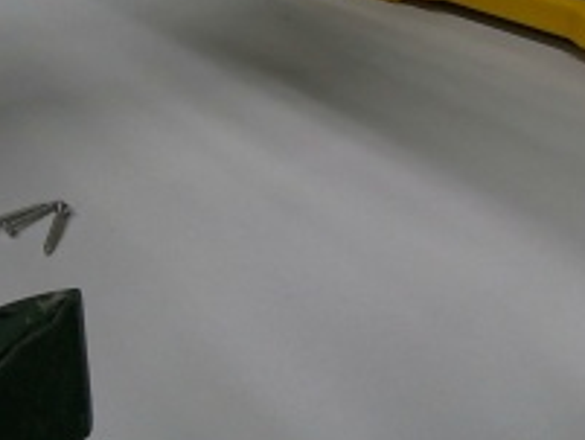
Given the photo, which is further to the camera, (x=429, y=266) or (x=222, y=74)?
(x=222, y=74)

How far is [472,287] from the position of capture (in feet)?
0.657

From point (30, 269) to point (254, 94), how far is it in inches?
5.30

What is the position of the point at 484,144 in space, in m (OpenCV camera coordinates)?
(0.080, -0.031, 0.259)

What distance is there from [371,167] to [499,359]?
104 mm

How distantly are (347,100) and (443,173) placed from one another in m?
0.071

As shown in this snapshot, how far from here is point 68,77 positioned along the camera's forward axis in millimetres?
352

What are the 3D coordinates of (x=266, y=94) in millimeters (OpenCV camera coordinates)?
(-12, -60, 312)

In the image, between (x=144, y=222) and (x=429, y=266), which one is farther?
(x=144, y=222)

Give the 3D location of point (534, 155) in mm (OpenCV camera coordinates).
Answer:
(96, -25, 248)

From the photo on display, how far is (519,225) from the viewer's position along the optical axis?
0.219m

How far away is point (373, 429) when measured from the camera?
0.167 metres

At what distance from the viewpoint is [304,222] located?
0.774 ft

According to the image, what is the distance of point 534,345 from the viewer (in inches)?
7.08

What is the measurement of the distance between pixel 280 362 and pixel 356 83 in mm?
166

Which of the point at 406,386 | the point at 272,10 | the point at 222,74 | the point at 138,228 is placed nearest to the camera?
the point at 406,386

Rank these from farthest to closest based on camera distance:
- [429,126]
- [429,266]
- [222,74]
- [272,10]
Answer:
[272,10], [222,74], [429,126], [429,266]

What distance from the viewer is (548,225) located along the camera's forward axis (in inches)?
8.55

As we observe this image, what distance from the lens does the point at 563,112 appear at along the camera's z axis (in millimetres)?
268

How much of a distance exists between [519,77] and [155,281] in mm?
191

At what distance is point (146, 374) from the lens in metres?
0.192

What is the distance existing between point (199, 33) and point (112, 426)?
25.6cm

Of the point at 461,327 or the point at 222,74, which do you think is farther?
the point at 222,74
